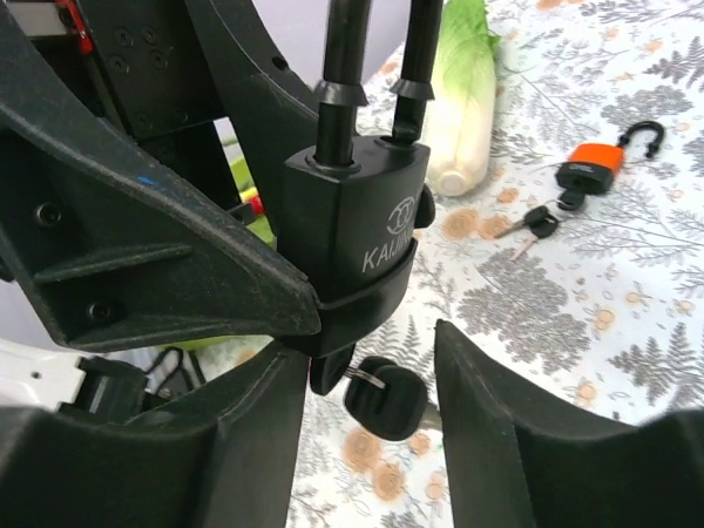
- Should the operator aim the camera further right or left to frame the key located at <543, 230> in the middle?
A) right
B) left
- A) right
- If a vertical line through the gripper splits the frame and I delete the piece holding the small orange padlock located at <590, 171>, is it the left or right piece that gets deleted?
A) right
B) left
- A) right
